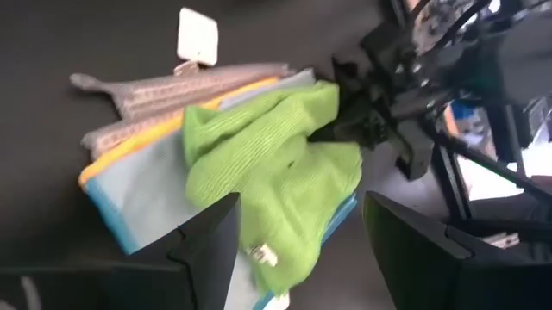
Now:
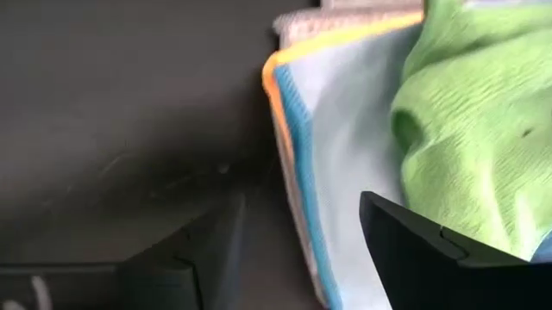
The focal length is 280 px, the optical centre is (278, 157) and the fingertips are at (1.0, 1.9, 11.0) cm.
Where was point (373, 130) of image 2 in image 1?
[178, 205]
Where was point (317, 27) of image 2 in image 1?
[120, 136]
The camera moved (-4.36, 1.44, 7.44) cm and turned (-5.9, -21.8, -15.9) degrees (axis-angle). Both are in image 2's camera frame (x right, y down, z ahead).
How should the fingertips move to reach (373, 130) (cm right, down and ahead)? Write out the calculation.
In image 1: (178, 205)
Lens distortion: small
With the camera's turn undone = (178, 205) rotated by (5.9, 21.8, 15.9) degrees = (283, 161)
Parallax in x = 283 − 373 = -90 px
Pixels from centre = 283 − 278 = 5 px
Depth = (focal length × move right − pixels from centre × move ahead) / parallax = (280 × (-4.36) − 5 × 7.44) / (-90) = (-1220.8 − 37.2) / (-90) = -1258 / (-90) = 14.0 cm
Right of the camera = (x − centre x) × depth / focal length = (373 − 278) × 14.0 / 280 = 4.8 cm
Down from the camera = (y − centre y) × depth / focal length = (130 − 157) × 14.0 / 280 = -1.4 cm
Offset = (right, down, depth) − fingertips = (4.8, -1.4, 14.0) − (1.0, 1.9, 11.0) = (3.8, -3.3, 3.0) cm
Would closing now pinch that exact spot? no
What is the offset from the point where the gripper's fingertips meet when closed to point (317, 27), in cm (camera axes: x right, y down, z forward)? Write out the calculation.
In image 1: (120, 136)
Lens distortion: small
With the camera's turn undone = (120, 136) rotated by (5.9, 21.8, 15.9) degrees = (252, 86)
Parallax in x = 252 − 317 = -65 px
Pixels from centre = 252 − 278 = -26 px
Depth = (focal length × move right − pixels from centre × move ahead) / parallax = (280 × (-4.36) − (-26) × 7.44) / (-65) = (-1220.8 − (-193.44)) / (-65) = -1027.36 / (-65) = 15.8 cm
Right of the camera = (x − centre x) × depth / focal length = (317 − 278) × 15.8 / 280 = 2.2 cm
Down from the camera = (y − centre y) × depth / focal length = (27 − 157) × 15.8 / 280 = -7.3 cm
Offset = (right, down, depth) − fingertips = (2.2, -7.3, 15.8) − (1.0, 1.9, 11.0) = (1.2, -9.2, 4.8) cm
Would closing now pinch that exact spot? no
